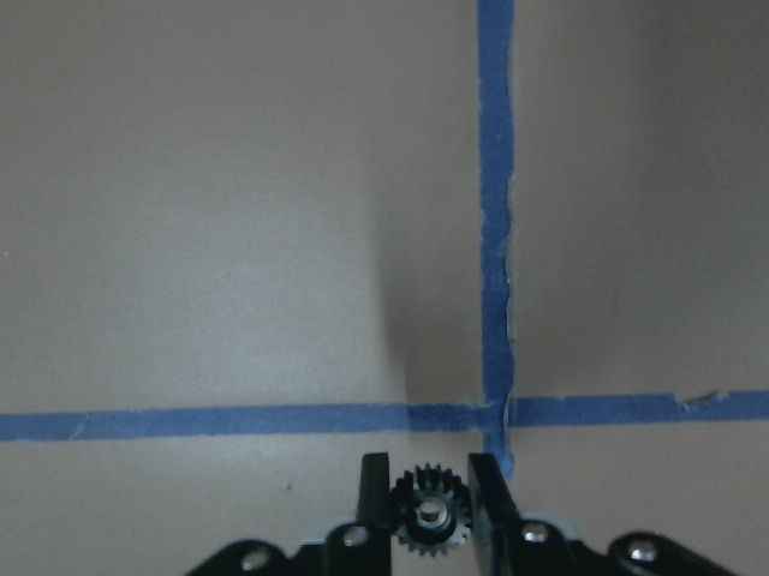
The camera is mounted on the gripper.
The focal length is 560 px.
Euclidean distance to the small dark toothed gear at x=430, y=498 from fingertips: 0.011 m
